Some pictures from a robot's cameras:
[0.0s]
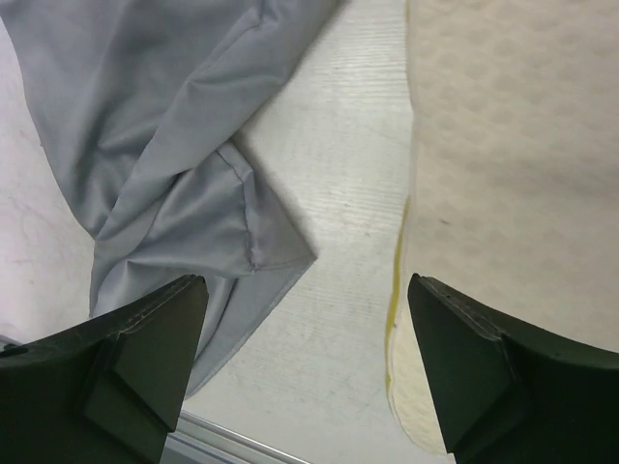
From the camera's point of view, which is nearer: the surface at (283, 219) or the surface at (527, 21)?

the surface at (527, 21)

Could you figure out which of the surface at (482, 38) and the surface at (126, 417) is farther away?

the surface at (482, 38)

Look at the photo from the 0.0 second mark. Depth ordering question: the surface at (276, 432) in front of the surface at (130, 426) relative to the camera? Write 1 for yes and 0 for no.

0

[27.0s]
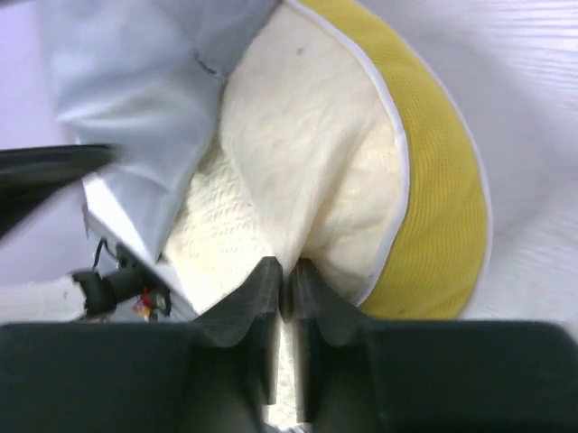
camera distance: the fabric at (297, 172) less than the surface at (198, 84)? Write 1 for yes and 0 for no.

1

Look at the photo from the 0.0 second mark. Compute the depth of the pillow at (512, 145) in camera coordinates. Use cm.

19.0 cm

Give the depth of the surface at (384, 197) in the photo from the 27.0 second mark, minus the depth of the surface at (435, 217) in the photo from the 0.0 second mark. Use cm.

-10.4 cm

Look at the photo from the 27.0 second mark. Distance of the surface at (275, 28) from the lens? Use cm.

15.2 cm

